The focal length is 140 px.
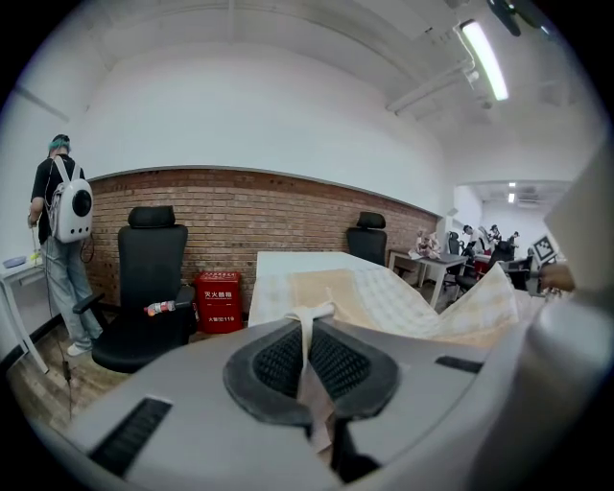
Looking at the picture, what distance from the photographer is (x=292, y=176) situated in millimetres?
1334

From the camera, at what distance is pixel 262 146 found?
1.064 m

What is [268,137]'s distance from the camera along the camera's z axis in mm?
1064

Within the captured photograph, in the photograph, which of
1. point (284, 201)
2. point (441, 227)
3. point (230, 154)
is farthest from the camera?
point (441, 227)

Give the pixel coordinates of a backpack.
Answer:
(60, 206)

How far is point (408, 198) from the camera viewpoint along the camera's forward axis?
1799 mm

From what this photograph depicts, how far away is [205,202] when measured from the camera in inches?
43.32

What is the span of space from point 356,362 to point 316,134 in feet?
5.306

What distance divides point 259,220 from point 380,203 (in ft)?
5.040

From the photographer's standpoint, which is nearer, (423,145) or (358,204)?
(358,204)

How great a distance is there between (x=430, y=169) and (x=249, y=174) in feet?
9.705

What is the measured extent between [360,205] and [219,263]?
164.8 cm

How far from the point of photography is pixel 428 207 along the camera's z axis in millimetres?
2049

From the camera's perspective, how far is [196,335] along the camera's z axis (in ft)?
3.310

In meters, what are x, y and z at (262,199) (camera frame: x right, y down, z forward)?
(-0.411, -0.428, 1.273)

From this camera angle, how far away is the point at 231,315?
112.5cm

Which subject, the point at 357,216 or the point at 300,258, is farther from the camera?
the point at 357,216

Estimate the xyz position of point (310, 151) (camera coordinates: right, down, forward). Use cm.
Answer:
(3.2, -89.2, 121.5)
